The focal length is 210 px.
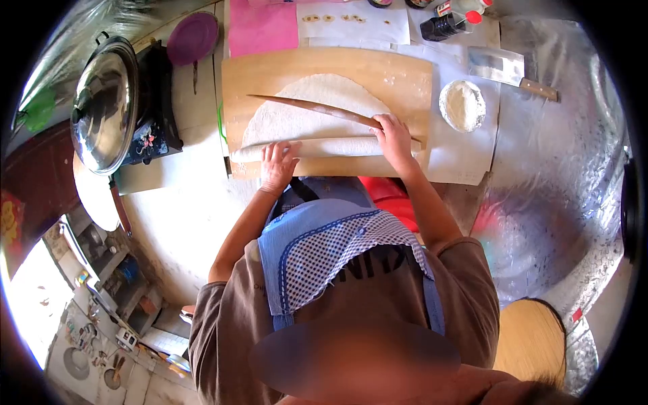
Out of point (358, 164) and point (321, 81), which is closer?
point (321, 81)

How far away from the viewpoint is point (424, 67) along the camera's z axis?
405mm

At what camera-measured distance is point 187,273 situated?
1.95 meters

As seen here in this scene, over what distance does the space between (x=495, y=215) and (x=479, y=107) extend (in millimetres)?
371

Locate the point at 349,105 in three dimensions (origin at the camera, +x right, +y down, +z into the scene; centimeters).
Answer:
(7.5, -26.3, 46.7)

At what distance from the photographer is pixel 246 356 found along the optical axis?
0.17m

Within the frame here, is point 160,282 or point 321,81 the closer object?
point 321,81

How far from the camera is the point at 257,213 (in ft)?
1.44

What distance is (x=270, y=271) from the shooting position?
238 mm

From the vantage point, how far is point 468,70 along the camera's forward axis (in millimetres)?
390

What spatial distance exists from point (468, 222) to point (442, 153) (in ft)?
1.15

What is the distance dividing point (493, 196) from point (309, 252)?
0.69 meters

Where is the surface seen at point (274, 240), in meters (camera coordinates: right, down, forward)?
(-0.061, 0.040, 0.275)

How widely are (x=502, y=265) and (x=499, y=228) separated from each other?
0.13 m

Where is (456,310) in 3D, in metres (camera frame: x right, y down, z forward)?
(0.158, 0.114, 0.183)

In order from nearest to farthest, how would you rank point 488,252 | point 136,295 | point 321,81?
point 321,81
point 488,252
point 136,295

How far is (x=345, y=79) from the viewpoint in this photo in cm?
44.3

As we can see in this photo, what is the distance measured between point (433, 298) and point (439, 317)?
2.6 centimetres

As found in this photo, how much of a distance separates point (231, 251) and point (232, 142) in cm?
30.7

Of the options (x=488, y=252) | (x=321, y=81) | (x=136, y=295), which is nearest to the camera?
(x=321, y=81)

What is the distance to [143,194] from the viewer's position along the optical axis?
1.40 m

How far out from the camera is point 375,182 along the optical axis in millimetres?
1255
